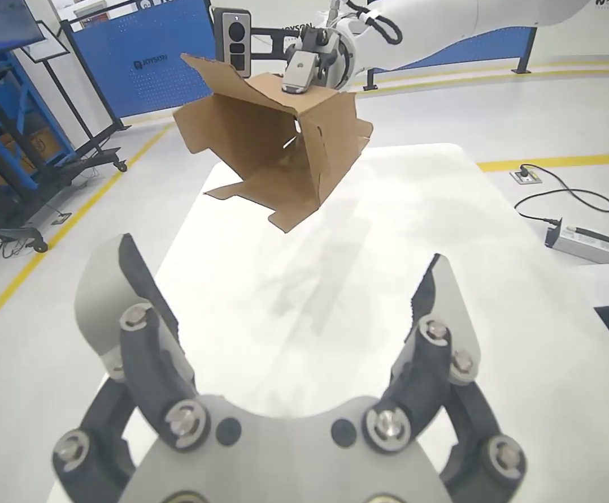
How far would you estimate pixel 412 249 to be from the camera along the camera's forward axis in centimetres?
41.4

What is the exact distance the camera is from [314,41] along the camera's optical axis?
230mm

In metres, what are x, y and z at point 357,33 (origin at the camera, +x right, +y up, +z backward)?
(0.064, 0.261, -0.309)

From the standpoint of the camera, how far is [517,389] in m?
0.269

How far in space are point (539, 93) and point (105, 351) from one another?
10.536ft

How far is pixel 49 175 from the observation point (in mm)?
1919

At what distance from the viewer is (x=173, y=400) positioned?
0.062 m

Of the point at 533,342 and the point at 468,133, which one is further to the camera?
the point at 468,133

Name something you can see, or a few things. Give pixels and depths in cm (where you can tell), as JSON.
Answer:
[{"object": "power brick", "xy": [587, 241]}, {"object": "carton", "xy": [276, 158], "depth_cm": 27.1}, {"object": "blue fence", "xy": [169, 50], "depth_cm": 250.0}]

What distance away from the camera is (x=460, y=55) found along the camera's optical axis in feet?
8.304

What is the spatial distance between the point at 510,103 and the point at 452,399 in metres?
2.851

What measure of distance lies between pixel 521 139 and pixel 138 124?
382.6cm

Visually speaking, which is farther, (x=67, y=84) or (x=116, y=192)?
(x=67, y=84)

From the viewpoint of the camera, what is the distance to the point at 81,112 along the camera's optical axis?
2561 millimetres

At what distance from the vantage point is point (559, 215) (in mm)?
1246

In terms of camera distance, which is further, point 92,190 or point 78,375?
point 92,190

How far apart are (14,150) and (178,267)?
2640mm

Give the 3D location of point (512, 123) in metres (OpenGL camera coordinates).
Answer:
(1.471, 0.901, -1.877)
